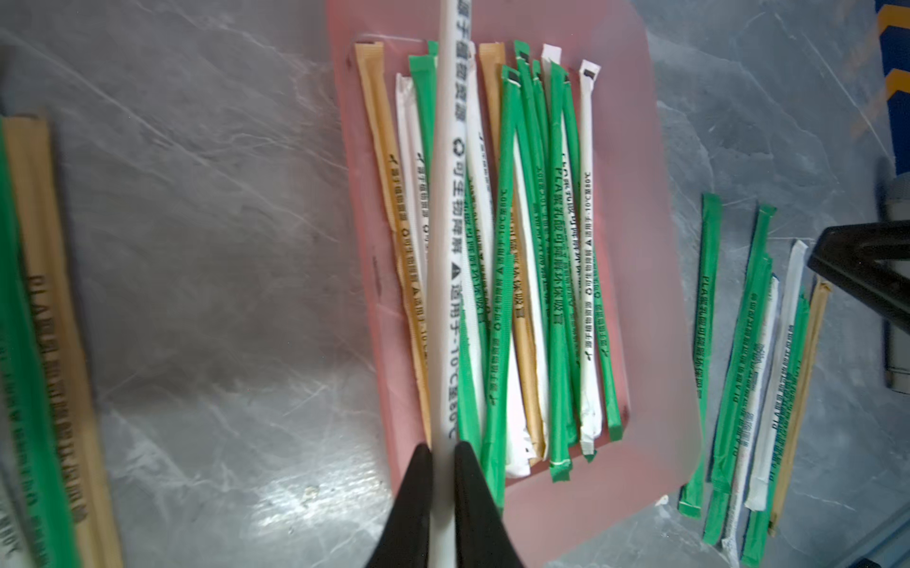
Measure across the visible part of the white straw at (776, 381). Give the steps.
True size ≈ 24.1 cm
Endpoints: (755, 510), (801, 242)
Apparent size = √((801 - 755)² + (510 - 242)²) = 272 px
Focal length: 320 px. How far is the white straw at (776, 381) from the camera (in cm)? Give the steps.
Distance from the camera = focal length × true size / apparent size = 320 × 24.1 / 272 = 28.4 cm
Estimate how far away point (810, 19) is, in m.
0.347
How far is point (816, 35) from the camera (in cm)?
35.0
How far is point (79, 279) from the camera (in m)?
0.129
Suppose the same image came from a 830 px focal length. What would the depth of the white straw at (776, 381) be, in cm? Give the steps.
Distance from the camera = focal length × true size / apparent size = 830 × 24.1 / 272 = 73.5 cm
